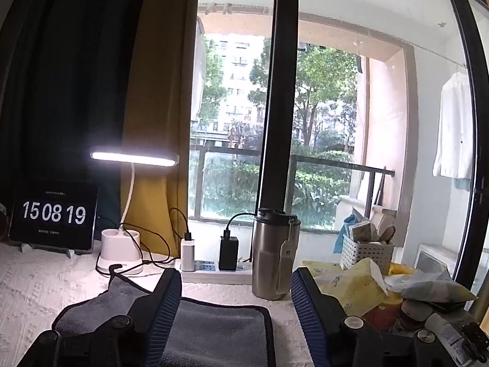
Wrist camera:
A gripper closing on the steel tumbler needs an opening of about 77 mm.
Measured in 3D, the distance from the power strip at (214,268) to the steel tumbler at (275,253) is 156 mm.
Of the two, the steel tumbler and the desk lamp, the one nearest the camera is the steel tumbler.
